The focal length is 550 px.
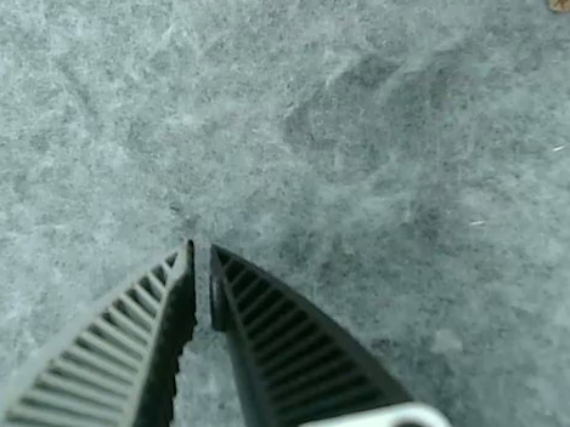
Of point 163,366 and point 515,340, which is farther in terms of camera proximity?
point 515,340

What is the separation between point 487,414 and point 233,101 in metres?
0.106

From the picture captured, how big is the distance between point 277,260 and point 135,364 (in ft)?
0.204

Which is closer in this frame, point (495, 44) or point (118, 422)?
point (118, 422)

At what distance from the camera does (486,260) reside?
14.9 cm

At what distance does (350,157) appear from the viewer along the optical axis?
15.3 centimetres

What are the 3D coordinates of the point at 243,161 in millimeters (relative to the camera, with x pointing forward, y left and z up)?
(152, 12, 14)

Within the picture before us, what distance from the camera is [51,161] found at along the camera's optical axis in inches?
5.96

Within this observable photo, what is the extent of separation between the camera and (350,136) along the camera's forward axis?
0.154m

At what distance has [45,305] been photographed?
14.5 cm

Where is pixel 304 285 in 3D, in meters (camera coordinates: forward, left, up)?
(0.147, -0.005, -0.019)

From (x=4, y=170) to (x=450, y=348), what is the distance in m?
0.130

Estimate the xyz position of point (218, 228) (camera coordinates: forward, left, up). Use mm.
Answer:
(149, 18, -4)

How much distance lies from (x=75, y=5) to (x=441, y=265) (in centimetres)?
12.9

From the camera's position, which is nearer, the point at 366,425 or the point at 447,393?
the point at 366,425

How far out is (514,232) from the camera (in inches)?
5.90

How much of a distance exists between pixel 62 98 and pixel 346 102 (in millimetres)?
82

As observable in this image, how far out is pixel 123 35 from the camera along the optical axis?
0.158 m

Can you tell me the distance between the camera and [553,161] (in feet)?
0.504

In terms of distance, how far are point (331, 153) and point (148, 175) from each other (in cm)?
5.1

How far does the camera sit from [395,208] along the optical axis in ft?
0.494
